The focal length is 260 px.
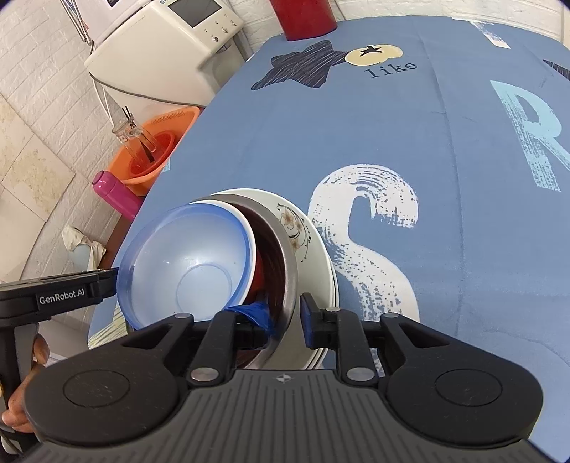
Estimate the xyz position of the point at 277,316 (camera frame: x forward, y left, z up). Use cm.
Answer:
(13.0, 0.4, -4.3)

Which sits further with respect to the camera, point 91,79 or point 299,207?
point 91,79

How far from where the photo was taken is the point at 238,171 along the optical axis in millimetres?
323

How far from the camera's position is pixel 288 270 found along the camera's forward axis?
0.14m

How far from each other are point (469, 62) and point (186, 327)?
0.50 meters

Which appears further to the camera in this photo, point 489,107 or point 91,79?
point 91,79

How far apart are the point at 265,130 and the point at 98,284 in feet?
0.95

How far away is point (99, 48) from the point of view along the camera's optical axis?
1.618 ft

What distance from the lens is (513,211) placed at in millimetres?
171

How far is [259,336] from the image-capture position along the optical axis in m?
0.10

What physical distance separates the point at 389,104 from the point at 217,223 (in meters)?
0.27

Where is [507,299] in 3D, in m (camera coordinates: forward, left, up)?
(0.144, -0.169, -0.051)

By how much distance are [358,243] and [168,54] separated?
2.157ft

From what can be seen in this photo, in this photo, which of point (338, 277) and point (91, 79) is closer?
point (338, 277)

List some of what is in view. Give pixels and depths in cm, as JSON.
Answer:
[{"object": "brushed steel bowl", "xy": [285, 256], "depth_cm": 14.5}, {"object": "red bowl", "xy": [259, 274], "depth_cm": 14.1}]

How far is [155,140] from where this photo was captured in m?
0.70

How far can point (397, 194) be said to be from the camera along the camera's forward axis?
0.23m

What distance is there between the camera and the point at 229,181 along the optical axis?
0.32m
